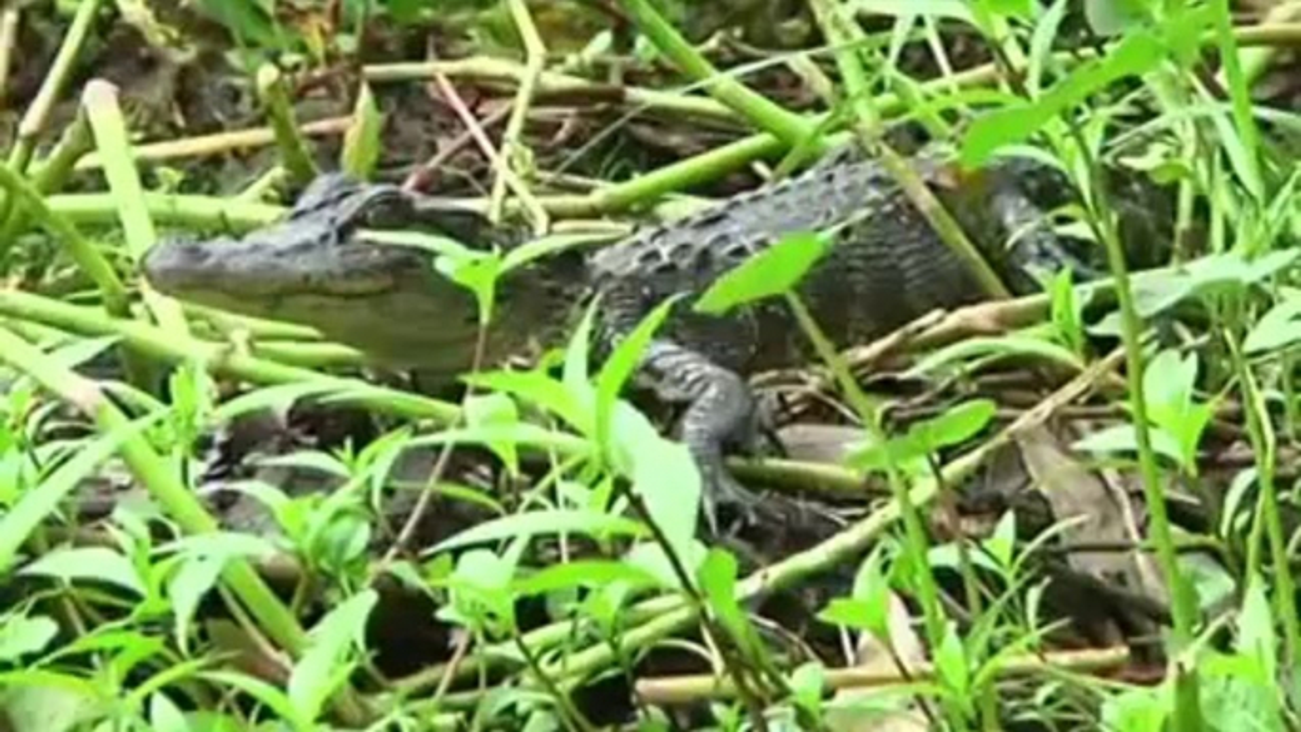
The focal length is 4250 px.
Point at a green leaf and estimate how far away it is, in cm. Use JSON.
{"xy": [1059, 97], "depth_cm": 218.2}
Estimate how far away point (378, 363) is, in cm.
339.7
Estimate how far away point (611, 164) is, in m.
3.845
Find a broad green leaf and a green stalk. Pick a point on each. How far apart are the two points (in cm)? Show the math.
Broad green leaf: pixel (541, 528), depth ≈ 228.5 cm
Green stalk: pixel (128, 194), depth ≈ 332.3 cm
Gap in the image plane ≈ 41.4 cm
Depth gap = 332.3 − 228.5 = 103.8 cm
Straight-line distance = √(gap in the image plane² + depth gap²) = √(41.4² + 103.8²) = 111.8 cm
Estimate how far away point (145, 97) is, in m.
4.162
